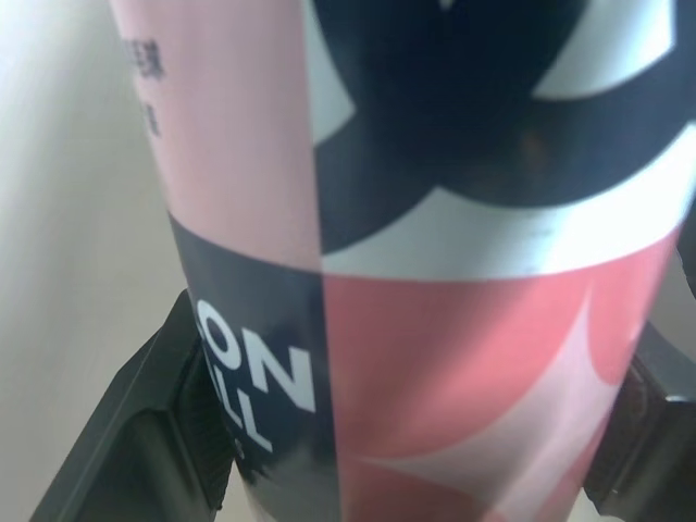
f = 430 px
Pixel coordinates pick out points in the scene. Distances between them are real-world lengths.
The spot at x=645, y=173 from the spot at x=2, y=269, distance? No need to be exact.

17 centimetres

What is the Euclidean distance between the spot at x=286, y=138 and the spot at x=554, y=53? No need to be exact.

2 centimetres

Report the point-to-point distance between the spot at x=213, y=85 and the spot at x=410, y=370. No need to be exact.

3 centimetres

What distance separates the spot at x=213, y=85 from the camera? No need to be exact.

4 centimetres

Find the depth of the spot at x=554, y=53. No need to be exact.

3 centimetres

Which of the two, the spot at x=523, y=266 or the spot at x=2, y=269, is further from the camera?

the spot at x=2, y=269

